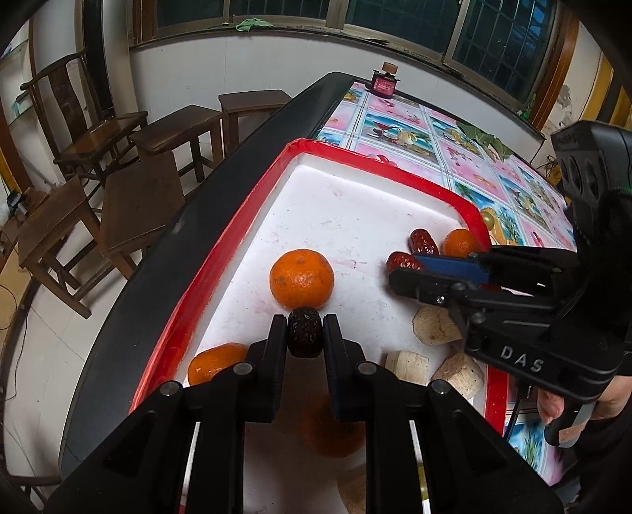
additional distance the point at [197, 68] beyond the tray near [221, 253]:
92 centimeters.
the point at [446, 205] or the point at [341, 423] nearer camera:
The point at [341, 423].
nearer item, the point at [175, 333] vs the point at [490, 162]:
The point at [175, 333].
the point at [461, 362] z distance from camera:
12 centimeters.
